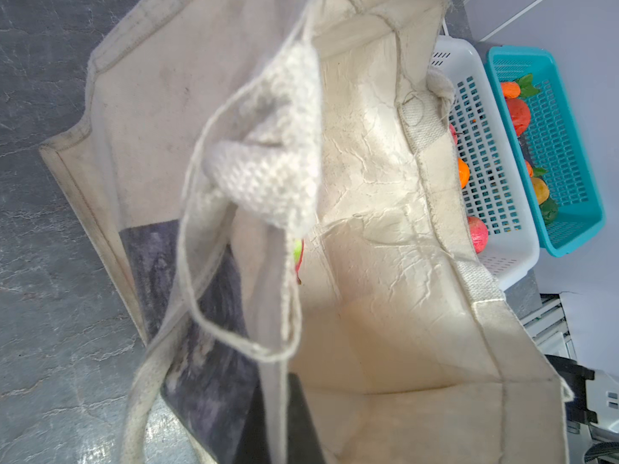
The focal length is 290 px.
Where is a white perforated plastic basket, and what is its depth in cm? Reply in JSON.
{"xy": [495, 200], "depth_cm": 47.4}
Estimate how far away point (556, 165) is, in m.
0.601
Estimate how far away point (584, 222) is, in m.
0.562
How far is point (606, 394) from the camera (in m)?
0.357
